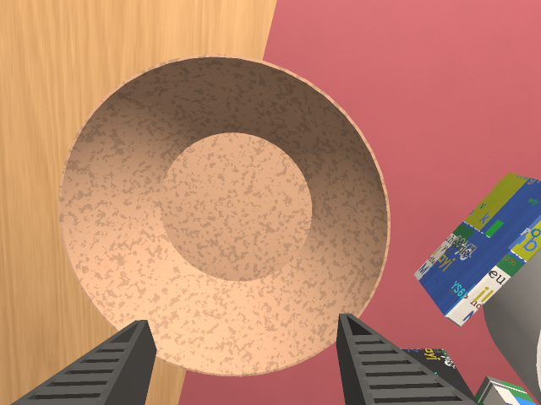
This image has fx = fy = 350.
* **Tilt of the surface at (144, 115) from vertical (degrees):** 38
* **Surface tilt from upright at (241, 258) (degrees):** 90
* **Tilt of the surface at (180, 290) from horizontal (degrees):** 48
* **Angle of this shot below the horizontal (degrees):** 76
